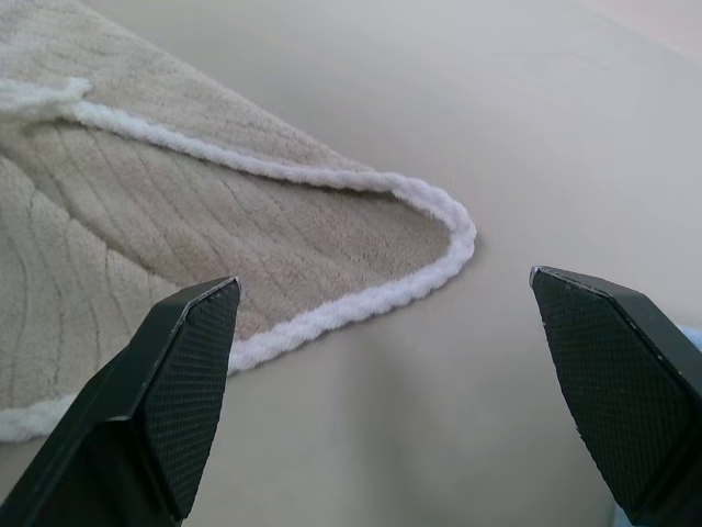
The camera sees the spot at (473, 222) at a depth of 0.192m.
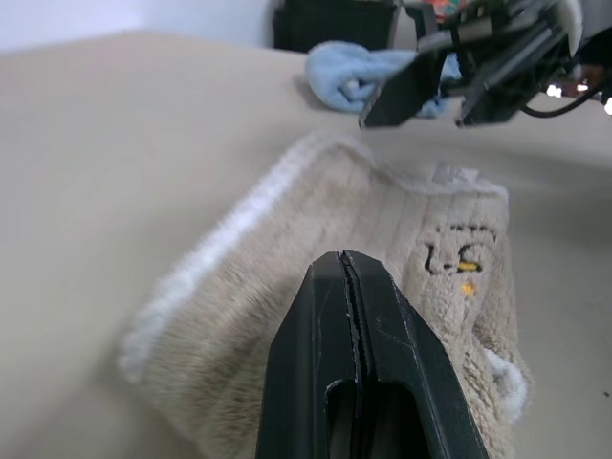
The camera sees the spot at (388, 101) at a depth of 0.208m.
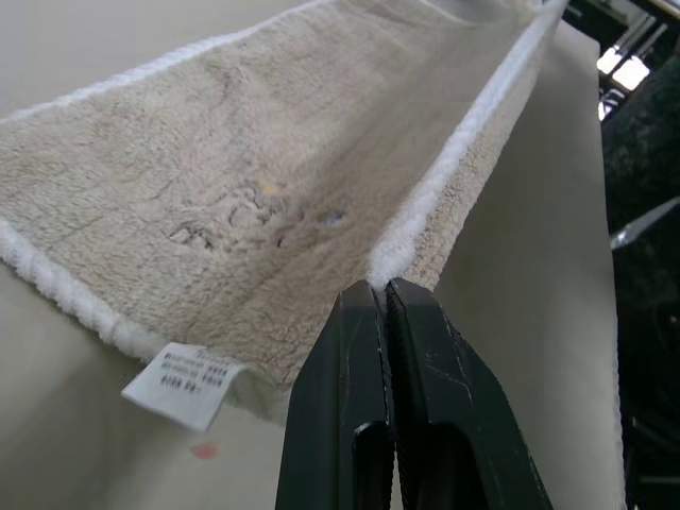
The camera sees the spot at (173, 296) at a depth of 0.132m.
